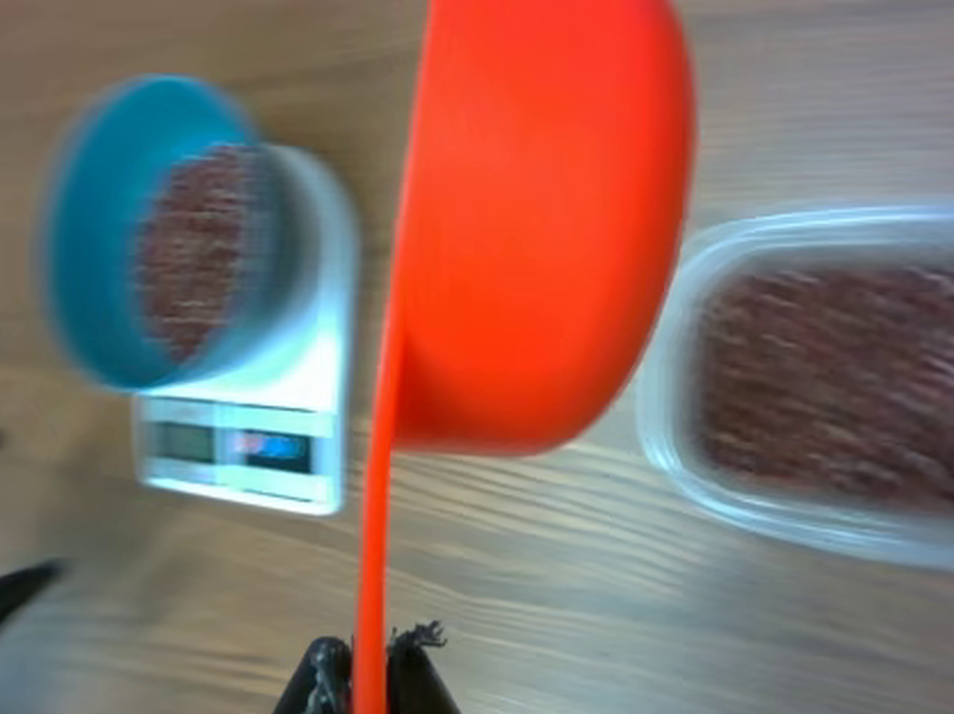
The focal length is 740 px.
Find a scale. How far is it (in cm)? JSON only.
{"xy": [236, 429], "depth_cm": 46.6}
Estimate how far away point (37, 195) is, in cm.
60.9
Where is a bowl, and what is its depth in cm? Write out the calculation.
Location: (158, 117)
Edges: (163, 76), (163, 384)
Size in pixels = 384 - 76 = 308 px
Real size ≈ 16.6 cm
Distance = focal length × real size / size in pixels = 740 × 16.6 / 308 = 39.9 cm
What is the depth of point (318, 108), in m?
0.47
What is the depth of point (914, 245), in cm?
28.4
